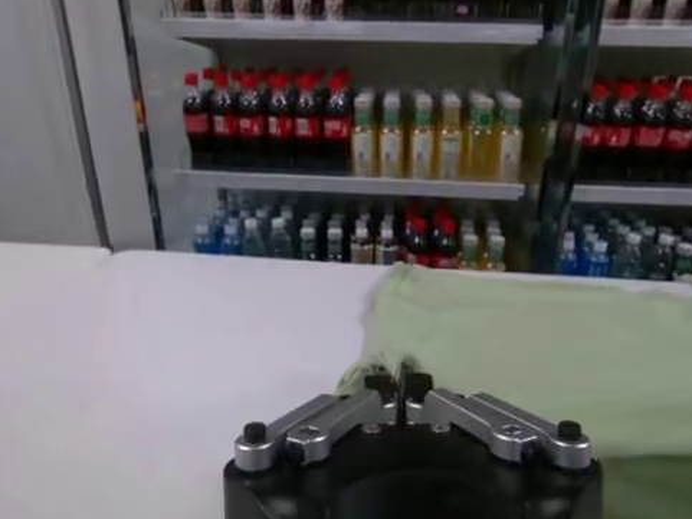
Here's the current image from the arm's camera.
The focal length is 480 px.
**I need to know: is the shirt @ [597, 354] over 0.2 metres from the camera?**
Yes.

